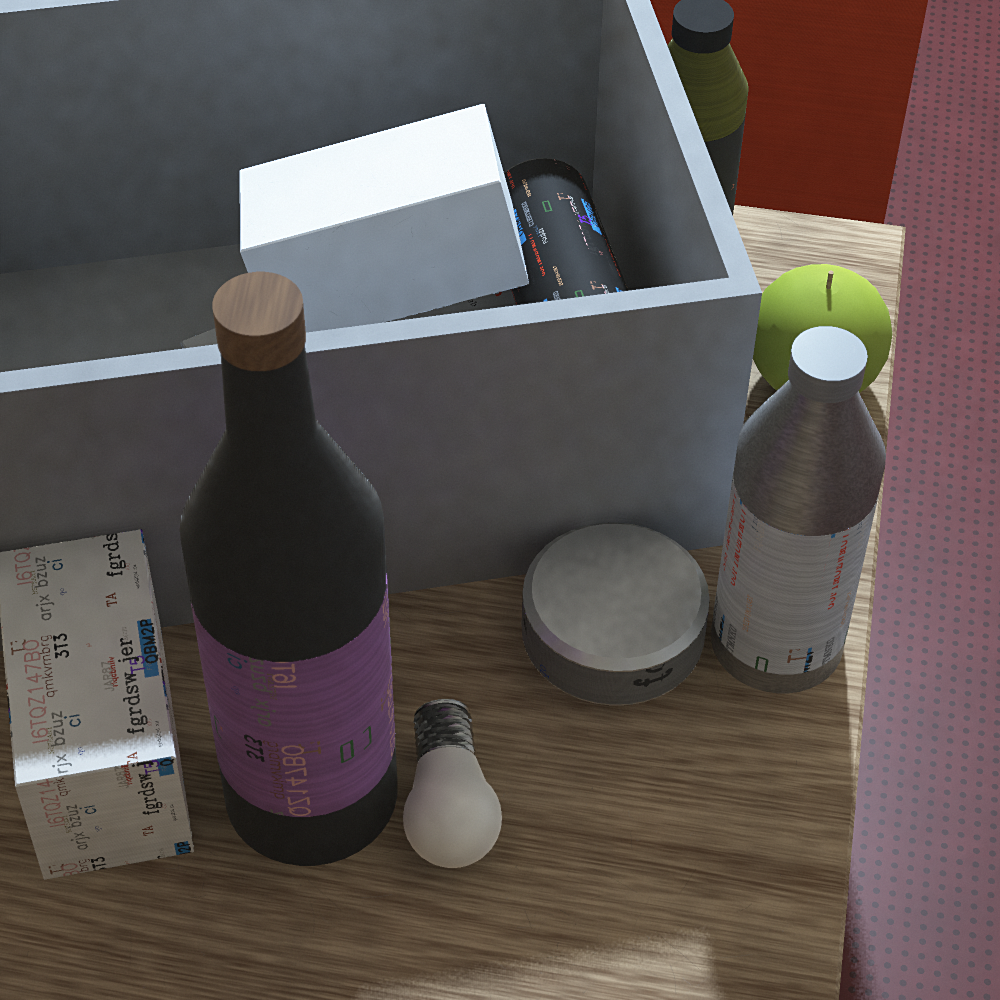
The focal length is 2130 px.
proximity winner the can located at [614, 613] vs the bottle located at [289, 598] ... bottle
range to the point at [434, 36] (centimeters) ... 107.3
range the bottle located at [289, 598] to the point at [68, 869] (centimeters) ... 21.1
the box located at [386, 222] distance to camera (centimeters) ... 96.0
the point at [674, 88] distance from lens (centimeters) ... 98.2
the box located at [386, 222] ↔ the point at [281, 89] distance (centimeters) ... 15.8
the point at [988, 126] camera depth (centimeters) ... 250.8
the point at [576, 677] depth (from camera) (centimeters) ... 95.2
